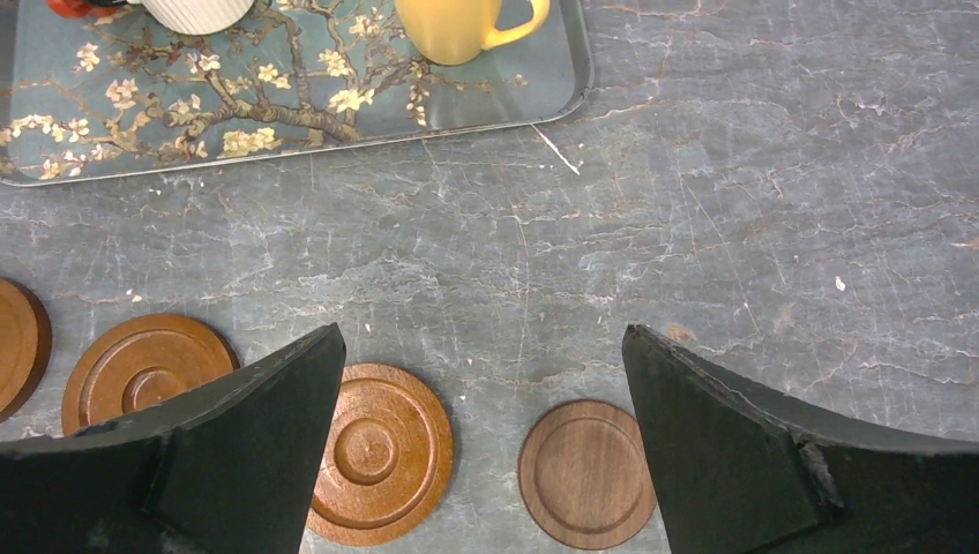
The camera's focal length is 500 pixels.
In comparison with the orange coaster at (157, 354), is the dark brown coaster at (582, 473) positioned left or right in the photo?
Right

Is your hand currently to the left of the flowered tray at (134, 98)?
No

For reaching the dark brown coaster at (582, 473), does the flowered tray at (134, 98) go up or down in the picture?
Down

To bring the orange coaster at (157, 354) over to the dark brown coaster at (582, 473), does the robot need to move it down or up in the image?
Down

